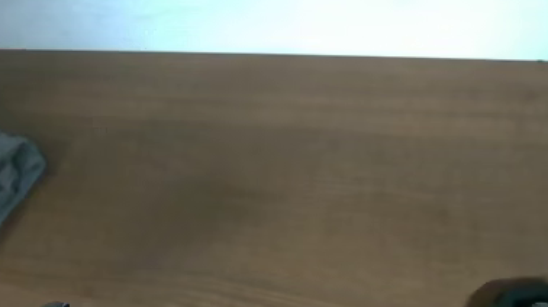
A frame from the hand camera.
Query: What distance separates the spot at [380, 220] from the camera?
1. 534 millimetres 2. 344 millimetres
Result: 1.
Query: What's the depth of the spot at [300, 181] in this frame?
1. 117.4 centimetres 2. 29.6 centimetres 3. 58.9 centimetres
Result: 3.
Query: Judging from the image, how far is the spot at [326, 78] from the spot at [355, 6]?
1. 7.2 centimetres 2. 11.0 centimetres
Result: 2.
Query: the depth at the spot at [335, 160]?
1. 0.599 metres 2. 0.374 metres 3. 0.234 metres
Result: 1.
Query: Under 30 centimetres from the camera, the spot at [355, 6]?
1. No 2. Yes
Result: 1.
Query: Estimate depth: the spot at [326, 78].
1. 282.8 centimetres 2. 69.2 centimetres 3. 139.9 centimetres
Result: 2.
